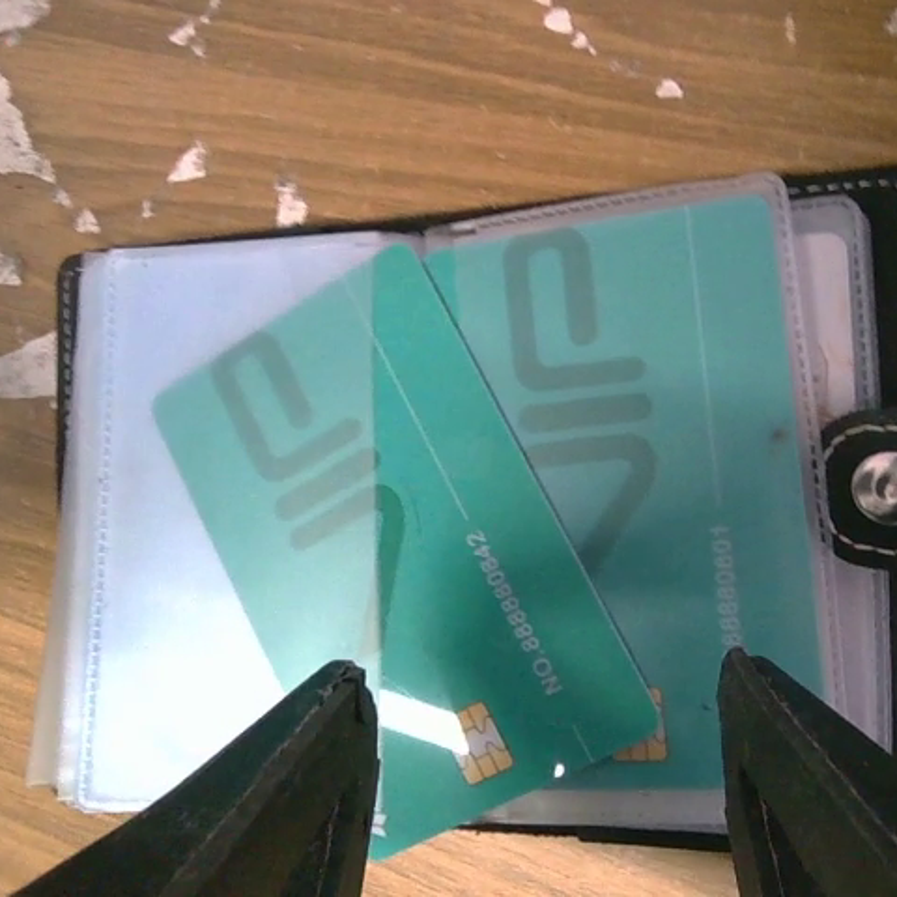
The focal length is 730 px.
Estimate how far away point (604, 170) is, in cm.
12.3
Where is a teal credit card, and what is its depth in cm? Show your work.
Pixel: (378, 514)
Endpoints: (272, 324), (520, 793)
Size in pixels = sqrt((520 - 272)**2 + (793 - 324)**2) = 531 px
Physical size ~ 8.5 cm
Distance from the camera = focal length * physical size / size in pixels = 730 * 8.5 / 531 = 11.7 cm
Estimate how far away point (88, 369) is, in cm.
12.8
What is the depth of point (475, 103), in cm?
12.8
